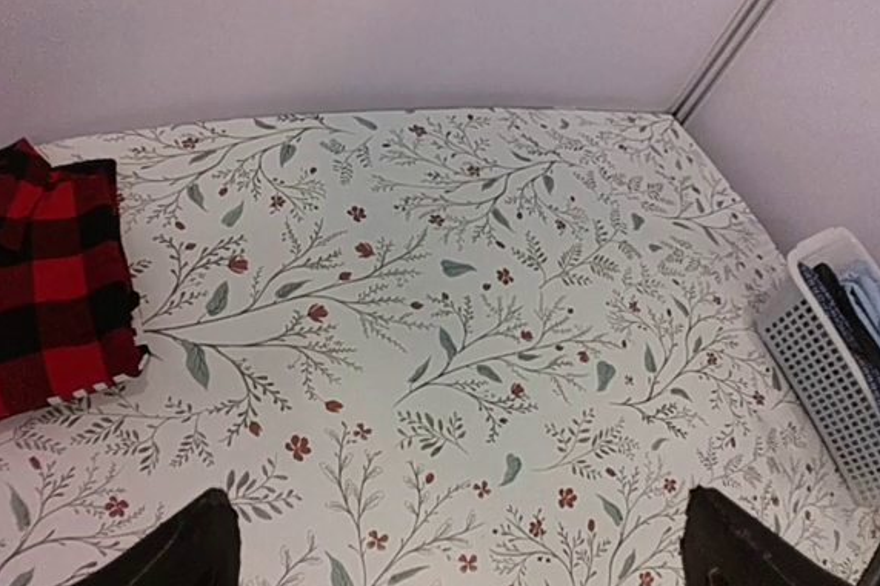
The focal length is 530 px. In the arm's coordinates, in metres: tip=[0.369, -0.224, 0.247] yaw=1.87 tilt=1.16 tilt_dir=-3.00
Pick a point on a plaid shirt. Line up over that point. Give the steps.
Plaid shirt: pixel (50, 289)
Where the gripper would land: (321, 581)
Offset right in the picture: about -0.215 m
Offset up in the picture: about 0.138 m
Picture right, in the arm's axes = (cos(yaw), sin(yaw)) = (cos(1.87), sin(1.87)) = (-0.295, 0.956)
Picture up, in the arm's axes = (-sin(yaw), cos(yaw)) = (-0.956, -0.295)
Move = offset right * picture right + offset up * picture up = -0.215 * (-0.295, 0.956) + 0.138 * (-0.956, -0.295) = (-0.069, -0.246) m
Target = tip + move = (0.369, -0.224) + (-0.069, -0.246) = (0.300, -0.470) m
Distance to move = sqrt((-0.069)^2 + (-0.246)^2) = 0.255 m
Already lined up (within 0.02 m)? 0.255 >= 0.02, so no
